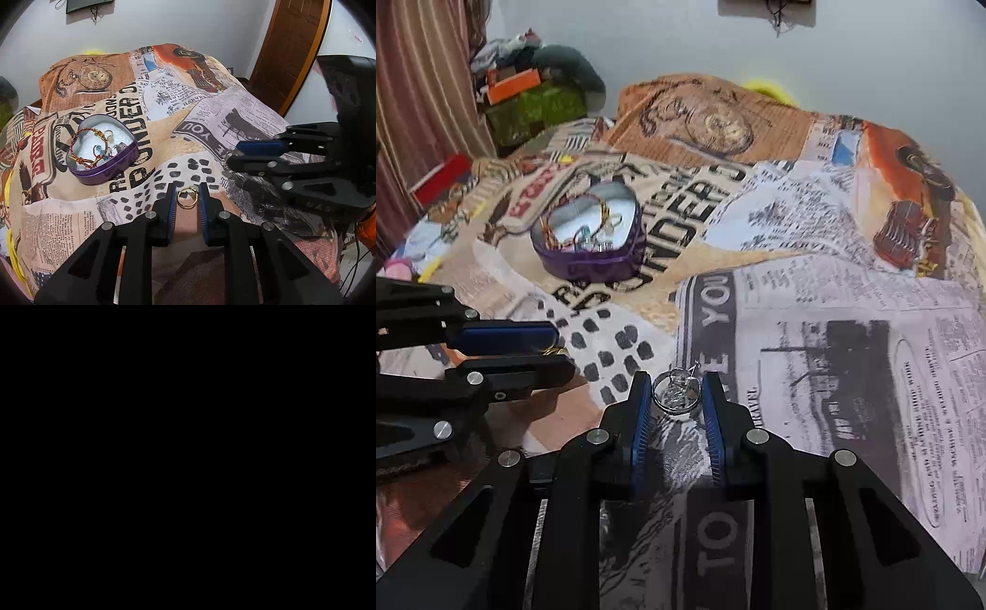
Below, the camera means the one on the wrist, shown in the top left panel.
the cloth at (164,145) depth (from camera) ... 7.5 in
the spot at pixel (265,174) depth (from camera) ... 4.2 in
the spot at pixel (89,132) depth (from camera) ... 7.1 in
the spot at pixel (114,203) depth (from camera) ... 5.7 in
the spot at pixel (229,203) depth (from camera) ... 5.1 in
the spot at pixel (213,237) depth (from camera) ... 2.6 in
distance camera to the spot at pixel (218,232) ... 2.7 in
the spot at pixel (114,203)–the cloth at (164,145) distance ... 3.9 in
